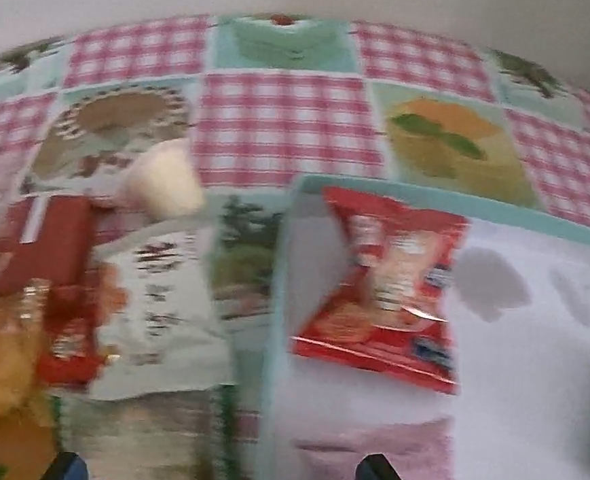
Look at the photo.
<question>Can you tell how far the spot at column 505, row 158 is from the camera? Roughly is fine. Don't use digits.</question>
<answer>Two hundred eighty-seven millimetres.</answer>
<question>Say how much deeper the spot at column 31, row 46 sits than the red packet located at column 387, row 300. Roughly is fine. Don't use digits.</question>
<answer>One hundred sixty-two millimetres.</answer>
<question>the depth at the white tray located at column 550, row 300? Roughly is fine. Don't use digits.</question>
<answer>Two hundred fourteen millimetres.</answer>
